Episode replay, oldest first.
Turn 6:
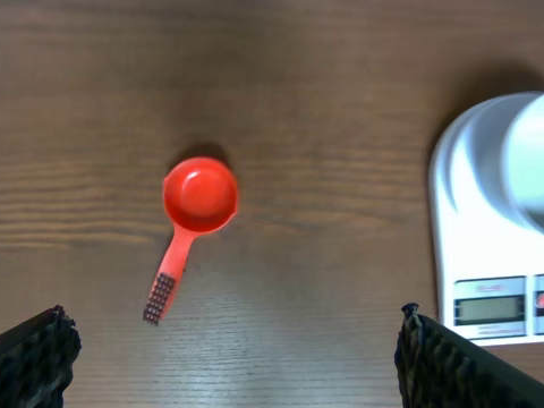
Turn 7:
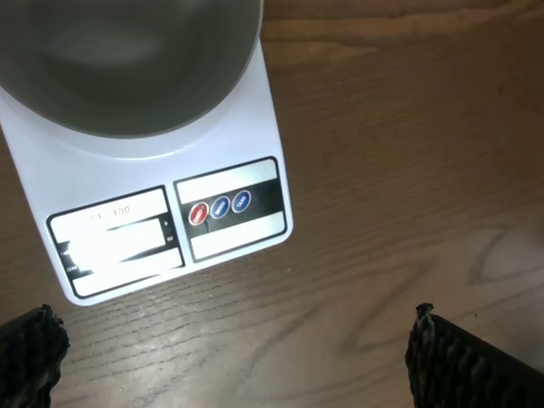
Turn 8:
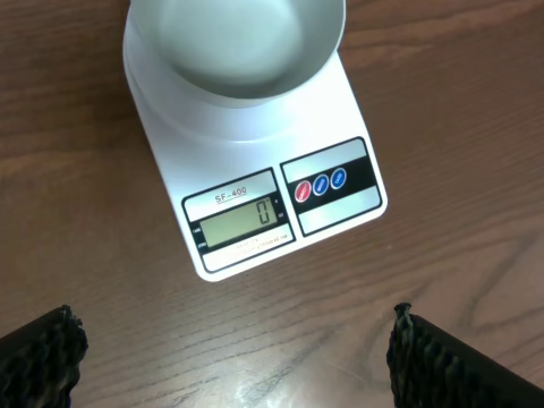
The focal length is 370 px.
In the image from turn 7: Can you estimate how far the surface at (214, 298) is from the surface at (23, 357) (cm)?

My estimate is 18.7 cm.

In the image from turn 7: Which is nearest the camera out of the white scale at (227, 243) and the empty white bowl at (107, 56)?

I'd say the empty white bowl.

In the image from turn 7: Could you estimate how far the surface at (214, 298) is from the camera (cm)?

The depth is 26.0 cm.

